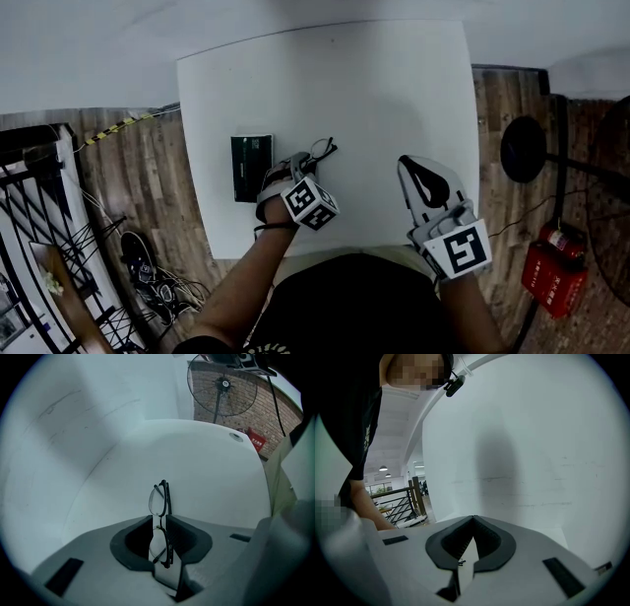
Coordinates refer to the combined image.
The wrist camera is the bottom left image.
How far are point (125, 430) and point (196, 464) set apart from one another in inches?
14.87

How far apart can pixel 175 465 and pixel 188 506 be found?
102mm

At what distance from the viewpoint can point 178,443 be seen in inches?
8.94

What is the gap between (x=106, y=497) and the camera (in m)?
0.178

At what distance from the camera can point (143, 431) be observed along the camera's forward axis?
0.322 meters

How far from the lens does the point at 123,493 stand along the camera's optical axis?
6.85 inches

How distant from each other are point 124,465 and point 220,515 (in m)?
0.277

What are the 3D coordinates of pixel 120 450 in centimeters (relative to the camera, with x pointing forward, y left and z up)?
(27.3, 15.2, 11.8)

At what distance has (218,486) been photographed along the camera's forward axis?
0.451ft

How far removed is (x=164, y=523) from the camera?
13.4 centimetres

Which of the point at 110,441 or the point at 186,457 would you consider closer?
the point at 186,457

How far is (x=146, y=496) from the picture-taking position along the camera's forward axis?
159 millimetres

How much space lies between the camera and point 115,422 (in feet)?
0.875

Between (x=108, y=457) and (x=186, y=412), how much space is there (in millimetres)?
1370

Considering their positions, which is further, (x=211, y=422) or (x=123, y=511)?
(x=211, y=422)

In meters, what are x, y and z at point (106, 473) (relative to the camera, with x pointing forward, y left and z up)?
(0.225, 0.175, 0.023)
